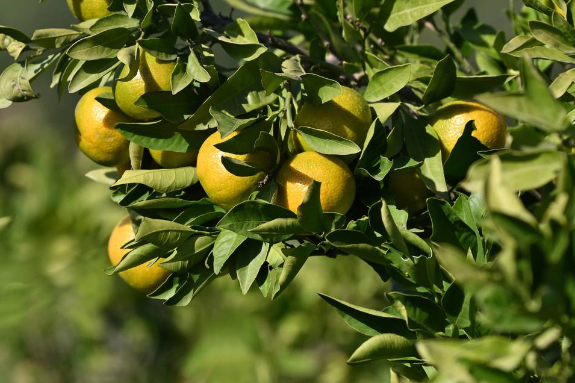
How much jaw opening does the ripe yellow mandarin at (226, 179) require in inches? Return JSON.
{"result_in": 2.4}
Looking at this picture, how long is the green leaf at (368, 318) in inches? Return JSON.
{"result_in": 3.1}
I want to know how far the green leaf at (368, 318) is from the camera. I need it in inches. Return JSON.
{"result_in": 34.7}
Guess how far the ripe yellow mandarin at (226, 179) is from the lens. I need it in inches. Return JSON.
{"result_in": 35.2}
